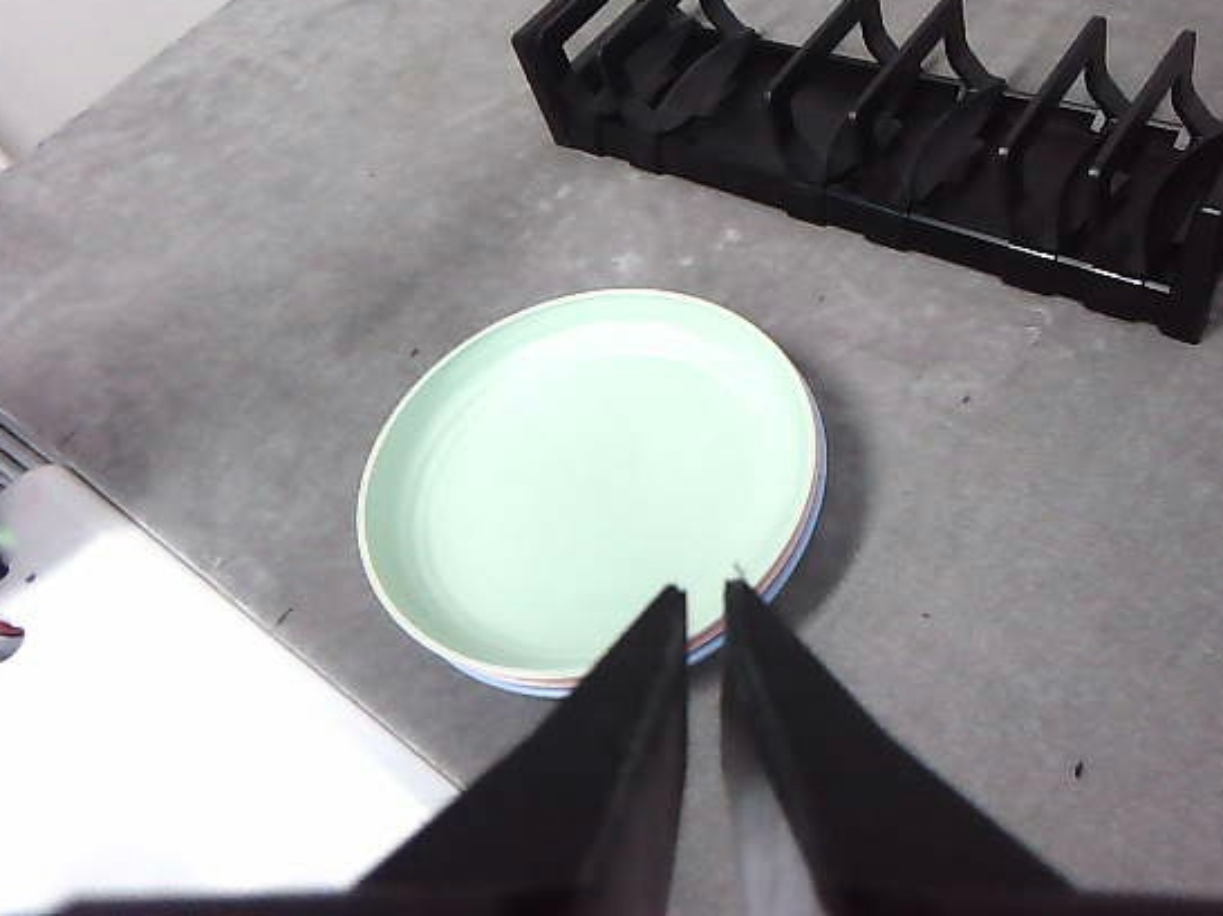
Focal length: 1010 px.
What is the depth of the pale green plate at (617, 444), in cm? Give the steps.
Real size ≈ 20.1 cm
Edge pixels: (363, 554), (812, 407)
Size in pixels = √((812 − 363)² + (554 − 407)²) = 472 px
Distance = focal length × real size ÷ size in pixels = 1010 × 20.1 ÷ 472 = 43.0 cm
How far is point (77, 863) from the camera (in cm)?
42.0
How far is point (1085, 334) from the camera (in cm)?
46.1
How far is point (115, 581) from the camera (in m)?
0.51
